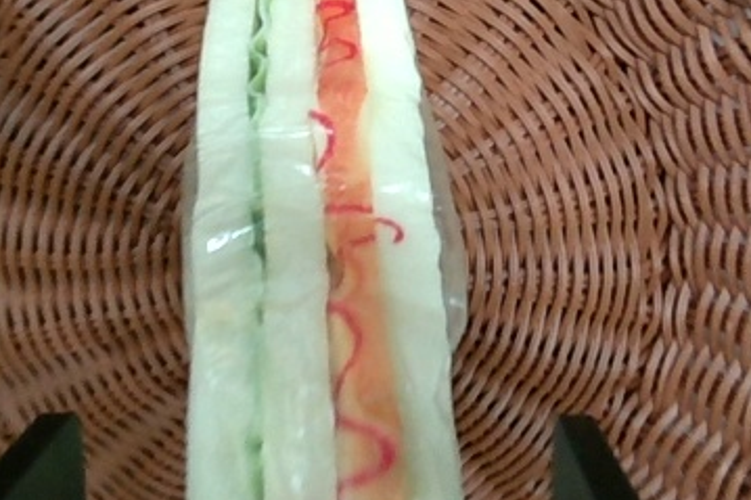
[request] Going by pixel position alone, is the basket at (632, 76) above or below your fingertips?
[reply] Above
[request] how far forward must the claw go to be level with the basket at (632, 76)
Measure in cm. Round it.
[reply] Roughly 9 cm
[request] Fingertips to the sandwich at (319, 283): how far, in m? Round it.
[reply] Roughly 0.03 m
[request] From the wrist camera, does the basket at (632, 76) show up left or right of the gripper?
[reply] Right
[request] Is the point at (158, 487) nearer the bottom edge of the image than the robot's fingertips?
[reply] Yes
